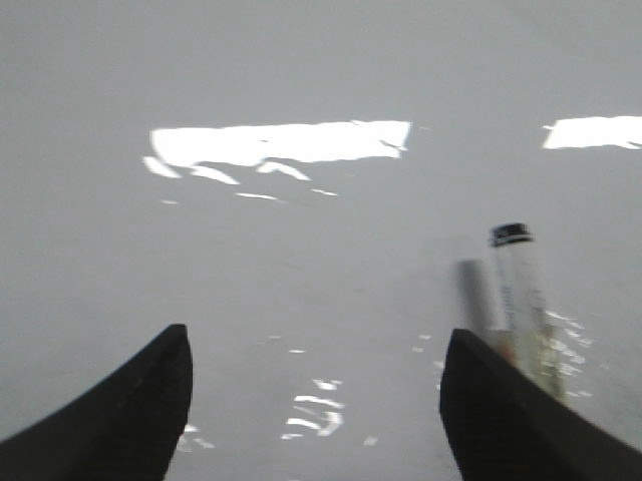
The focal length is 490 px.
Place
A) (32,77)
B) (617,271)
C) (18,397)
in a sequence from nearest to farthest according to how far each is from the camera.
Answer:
(18,397)
(32,77)
(617,271)

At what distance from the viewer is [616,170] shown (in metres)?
0.280

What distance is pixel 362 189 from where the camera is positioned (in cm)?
21.9

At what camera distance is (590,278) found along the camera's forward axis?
0.811ft

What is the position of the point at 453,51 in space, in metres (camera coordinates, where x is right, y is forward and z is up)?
(0.071, 0.265, 0.090)

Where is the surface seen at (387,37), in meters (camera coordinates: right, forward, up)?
(0.034, 0.255, 0.094)

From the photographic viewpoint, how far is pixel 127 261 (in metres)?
0.177

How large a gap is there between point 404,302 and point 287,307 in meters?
0.050

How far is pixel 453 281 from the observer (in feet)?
0.716

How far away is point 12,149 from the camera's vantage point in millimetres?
178

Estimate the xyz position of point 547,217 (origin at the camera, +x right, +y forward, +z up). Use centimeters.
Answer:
(11.3, 25.0, 0.1)

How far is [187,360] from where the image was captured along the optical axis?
0.340 feet

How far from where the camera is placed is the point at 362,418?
18.7 centimetres

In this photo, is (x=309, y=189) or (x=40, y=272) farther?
(x=309, y=189)

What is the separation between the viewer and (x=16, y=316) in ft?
0.527

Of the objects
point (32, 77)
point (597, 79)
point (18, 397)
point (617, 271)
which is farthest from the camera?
point (597, 79)

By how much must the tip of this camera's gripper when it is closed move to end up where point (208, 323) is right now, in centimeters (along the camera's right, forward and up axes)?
(-4.1, 6.3, -0.4)

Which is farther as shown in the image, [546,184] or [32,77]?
[546,184]

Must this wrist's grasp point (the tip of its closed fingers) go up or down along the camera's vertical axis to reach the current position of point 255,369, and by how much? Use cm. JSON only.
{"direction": "down", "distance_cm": 2.1}

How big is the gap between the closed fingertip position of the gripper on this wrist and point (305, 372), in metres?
0.073

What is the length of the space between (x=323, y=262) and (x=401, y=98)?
0.315 ft

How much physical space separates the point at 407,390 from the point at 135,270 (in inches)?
4.44

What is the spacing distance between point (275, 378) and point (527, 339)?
9.8 centimetres

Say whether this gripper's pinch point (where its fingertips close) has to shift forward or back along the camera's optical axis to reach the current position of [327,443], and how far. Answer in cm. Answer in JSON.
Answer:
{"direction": "forward", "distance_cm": 6.4}

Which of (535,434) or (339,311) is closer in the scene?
(535,434)

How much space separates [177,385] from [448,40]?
0.234 m

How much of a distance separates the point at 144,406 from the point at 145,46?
17.1 cm
